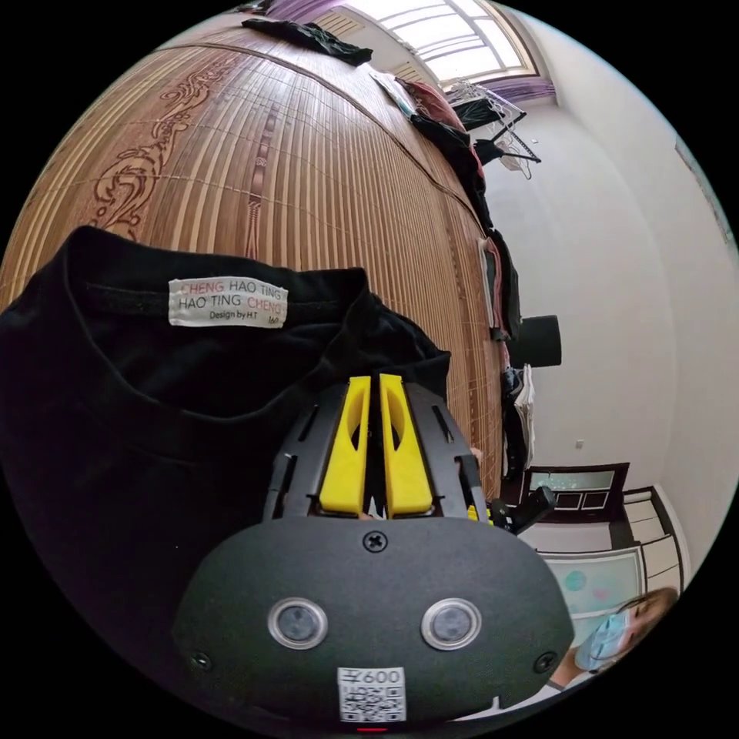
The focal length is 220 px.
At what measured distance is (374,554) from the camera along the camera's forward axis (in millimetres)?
43

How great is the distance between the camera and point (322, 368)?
0.587ft

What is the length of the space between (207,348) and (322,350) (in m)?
0.093

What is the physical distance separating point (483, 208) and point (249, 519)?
1.279 metres

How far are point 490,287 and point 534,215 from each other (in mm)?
3084

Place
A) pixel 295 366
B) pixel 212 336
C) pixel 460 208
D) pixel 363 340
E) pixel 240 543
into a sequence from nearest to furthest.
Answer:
pixel 240 543 < pixel 212 336 < pixel 295 366 < pixel 363 340 < pixel 460 208

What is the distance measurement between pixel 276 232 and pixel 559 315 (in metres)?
3.307

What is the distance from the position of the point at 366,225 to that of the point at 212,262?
0.217 meters

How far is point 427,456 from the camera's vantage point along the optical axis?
76mm

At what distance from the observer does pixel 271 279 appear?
13.7 centimetres

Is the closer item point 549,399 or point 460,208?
point 460,208

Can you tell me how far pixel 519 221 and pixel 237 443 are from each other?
3.845 m

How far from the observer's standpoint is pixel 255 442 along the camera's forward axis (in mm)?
129

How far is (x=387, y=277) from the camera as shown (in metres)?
0.285

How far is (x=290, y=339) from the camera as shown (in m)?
0.156

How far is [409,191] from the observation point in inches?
14.54

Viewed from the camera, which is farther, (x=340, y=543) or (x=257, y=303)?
(x=257, y=303)

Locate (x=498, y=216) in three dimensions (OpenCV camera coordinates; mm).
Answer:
(1882, -2441, 2440)

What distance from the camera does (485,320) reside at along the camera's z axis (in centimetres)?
66.2

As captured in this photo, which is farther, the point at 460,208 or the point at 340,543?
the point at 460,208

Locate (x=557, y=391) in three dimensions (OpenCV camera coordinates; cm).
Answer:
(251.2, 19.7, 234.6)

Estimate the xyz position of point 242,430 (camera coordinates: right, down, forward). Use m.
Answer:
(-0.083, 0.034, 0.119)

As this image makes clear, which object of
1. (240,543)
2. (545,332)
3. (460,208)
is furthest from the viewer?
(545,332)
